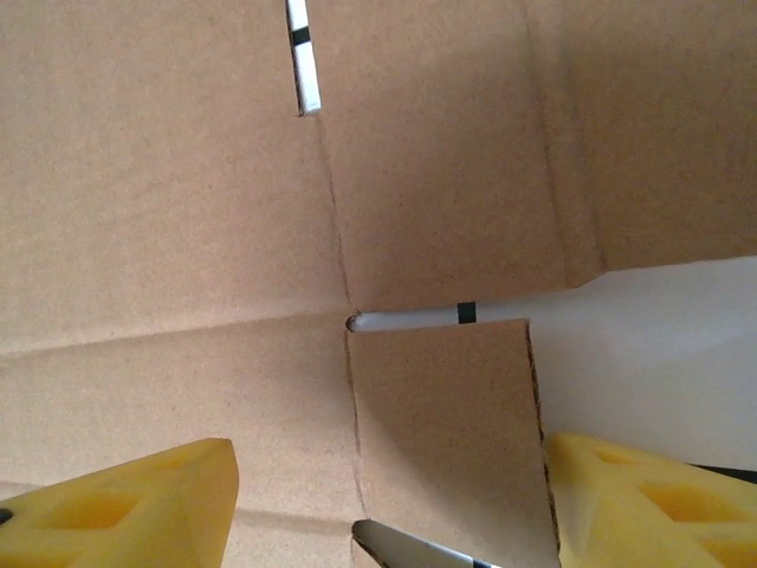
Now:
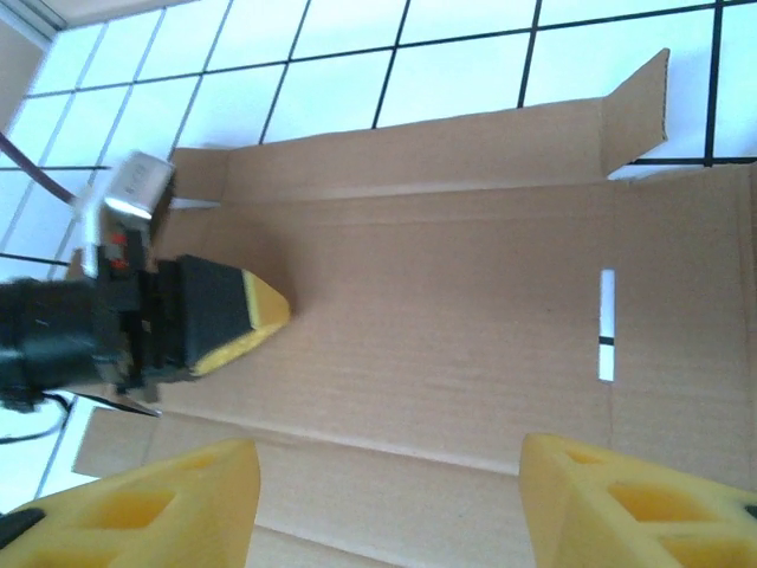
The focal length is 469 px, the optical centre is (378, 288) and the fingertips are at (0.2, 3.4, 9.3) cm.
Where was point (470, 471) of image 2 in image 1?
[173, 338]
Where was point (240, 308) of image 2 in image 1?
out of view
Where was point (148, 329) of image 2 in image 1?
out of view
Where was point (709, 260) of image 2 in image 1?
out of view
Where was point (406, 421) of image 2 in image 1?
[92, 291]
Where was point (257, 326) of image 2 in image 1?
out of view
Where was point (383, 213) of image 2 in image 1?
out of view
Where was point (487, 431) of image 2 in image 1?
[178, 268]
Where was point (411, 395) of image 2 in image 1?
[87, 250]
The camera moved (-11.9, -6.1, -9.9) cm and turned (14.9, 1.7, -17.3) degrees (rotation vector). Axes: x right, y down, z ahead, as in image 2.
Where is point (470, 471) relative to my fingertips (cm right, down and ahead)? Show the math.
Match in image 1: (173, 338)
Lens distortion: small
With the camera's turn undone = (173, 338) rotated by (-14.9, -1.7, 17.3) degrees = (121, 396)
Disparity in x = 121 - 470 = -349 px
Pixels from centre = 121 - 378 = -257 px
Depth = (focal length * move right - pixels from centre * move ahead) / disparity = (469 * (-11.9) - (-257) * (-9.9)) / (-349) = (-5581.1 - 2544.3) / (-349) = -8125.4 / (-349) = 23.3 cm
Right of the camera = (x - centre x) * depth / focal length = (470 - 378) * 23.3 / 469 = 4.6 cm
Down from the camera = (y - centre y) * depth / focal length = (471 - 288) * 23.3 / 469 = 9.1 cm
Offset = (right, down, depth) - fingertips = (4.6, 9.1, 23.3) - (0.2, 3.4, 9.3) = (4.4, 5.7, 14.0) cm
Between the fingers? no
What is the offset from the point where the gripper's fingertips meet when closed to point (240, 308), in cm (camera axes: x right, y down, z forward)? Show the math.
Match in image 1: out of view, so can't triangulate
Depth: about 25.3 cm
Right of the camera = (x - centre x) * depth / focal length = (240 - 378) * 25.3 / 469 = -7.4 cm
Down from the camera = (y - centre y) * depth / focal length = (308 - 288) * 25.3 / 469 = 1.1 cm
Offset = (right, down, depth) - fingertips = (-7.4, 1.1, 25.3) - (0.2, 3.4, 9.3) = (-7.6, -2.3, 16.0) cm
Between the fingers? no
